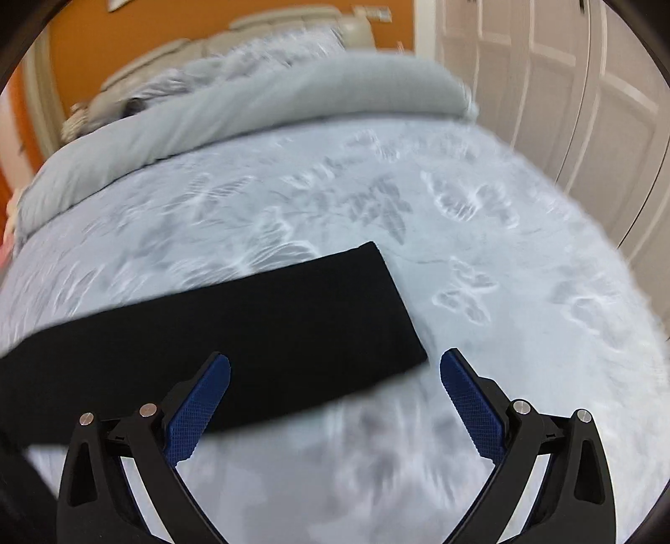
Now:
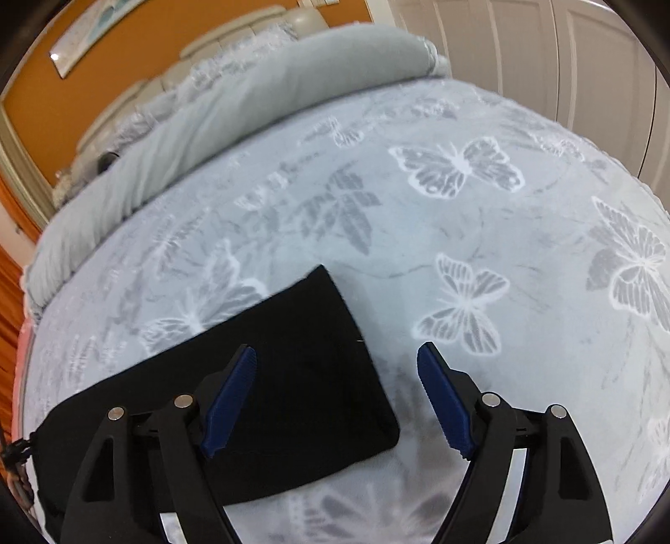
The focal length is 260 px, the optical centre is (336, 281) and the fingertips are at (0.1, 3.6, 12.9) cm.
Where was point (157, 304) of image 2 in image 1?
[194, 246]
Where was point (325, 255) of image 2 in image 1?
[370, 237]
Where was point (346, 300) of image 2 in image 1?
[389, 270]
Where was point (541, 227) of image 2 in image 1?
[524, 256]
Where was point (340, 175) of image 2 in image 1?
[381, 182]
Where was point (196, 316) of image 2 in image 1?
[244, 261]
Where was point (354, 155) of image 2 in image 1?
[391, 169]
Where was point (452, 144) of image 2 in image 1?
[469, 182]
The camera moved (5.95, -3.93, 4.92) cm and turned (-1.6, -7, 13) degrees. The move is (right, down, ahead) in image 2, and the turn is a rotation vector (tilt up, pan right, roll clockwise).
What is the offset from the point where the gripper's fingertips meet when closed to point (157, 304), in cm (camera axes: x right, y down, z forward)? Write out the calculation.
Match in image 1: (194, 246)
Lens distortion: too large to triangulate
Estimated depth ≈ 23.5 cm
Right of the camera ≈ -19.6 cm
Down from the camera ≈ 2.6 cm
From the fingertips = (right, down, depth) − fingertips = (-19.6, 2.6, 23.5) − (0.1, 3.6, 12.9) = (-19.7, -1.0, 10.6) cm
Is that point where the fingertips would close? no
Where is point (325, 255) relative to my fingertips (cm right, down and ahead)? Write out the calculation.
Match in image 1: (370, 237)
Lens distortion: small
Corrected for the turn = (370, 237) rotated by (1.6, 7, -13) degrees = (391, 218)
Parallax in x = 391 − 325 = 66 px
Pixels from centre = 391 − 336 = 55 px
Depth = (focal length × move right − pixels from centre × move ahead) ÷ parallax = (260 × 5.95 − 55 × 4.92) ÷ 66 = (1547 − 270.6) ÷ 66 = 1276.4 ÷ 66 = 19.3 cm
Right of the camera = (x − centre x) × depth ÷ focal length = (325 − 336) × 19.3 ÷ 260 = -0.8 cm
Down from the camera = (y − centre y) × depth ÷ focal length = (255 − 281) × 19.3 ÷ 260 = -1.9 cm
From the fingertips = (right, down, depth) − fingertips = (-0.8, -1.9, 19.3) − (0.1, 3.6, 12.9) = (-0.9, -5.5, 6.4) cm
Is that point where the fingertips would close? no
